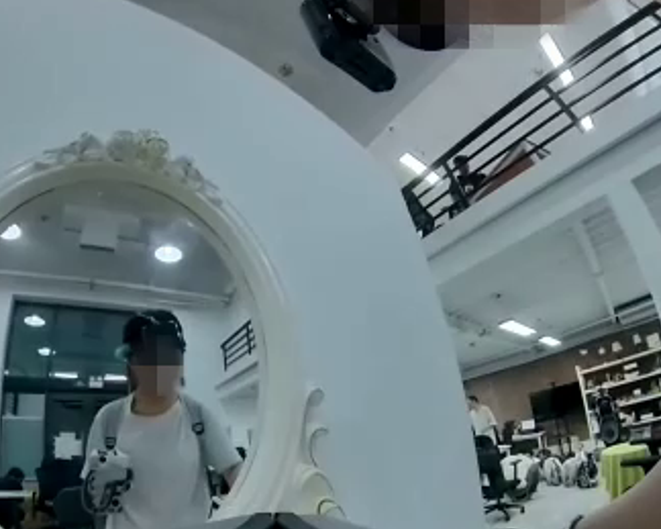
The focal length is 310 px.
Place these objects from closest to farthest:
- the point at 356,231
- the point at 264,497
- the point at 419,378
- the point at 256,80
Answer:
the point at 264,497, the point at 419,378, the point at 356,231, the point at 256,80

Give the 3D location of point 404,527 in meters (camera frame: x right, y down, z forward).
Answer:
(0.167, 0.475, 0.443)

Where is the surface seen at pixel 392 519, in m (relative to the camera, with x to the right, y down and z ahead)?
(0.136, 0.444, 0.434)

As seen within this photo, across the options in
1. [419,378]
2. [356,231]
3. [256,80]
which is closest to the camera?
[419,378]

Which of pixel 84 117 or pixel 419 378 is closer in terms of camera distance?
pixel 84 117

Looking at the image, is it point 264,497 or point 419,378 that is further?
point 419,378

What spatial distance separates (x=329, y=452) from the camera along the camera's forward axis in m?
0.418

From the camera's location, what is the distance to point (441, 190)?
380.3cm

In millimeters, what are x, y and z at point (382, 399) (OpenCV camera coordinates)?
(110, 257, 569)

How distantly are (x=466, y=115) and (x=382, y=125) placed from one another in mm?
1134

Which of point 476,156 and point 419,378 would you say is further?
point 476,156

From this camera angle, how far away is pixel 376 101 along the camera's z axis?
4.274 metres

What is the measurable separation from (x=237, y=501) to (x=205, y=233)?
1.428 ft

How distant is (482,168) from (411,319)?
308.6cm

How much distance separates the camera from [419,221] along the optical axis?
12.703 feet

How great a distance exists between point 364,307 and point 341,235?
0.187 meters

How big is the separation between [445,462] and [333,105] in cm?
460.1

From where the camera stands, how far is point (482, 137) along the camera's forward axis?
3544mm

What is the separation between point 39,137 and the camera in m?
0.379

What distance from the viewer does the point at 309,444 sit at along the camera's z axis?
39.6 cm

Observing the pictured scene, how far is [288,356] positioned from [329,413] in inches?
4.62

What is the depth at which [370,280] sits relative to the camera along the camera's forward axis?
2.462ft

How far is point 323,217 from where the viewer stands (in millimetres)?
748
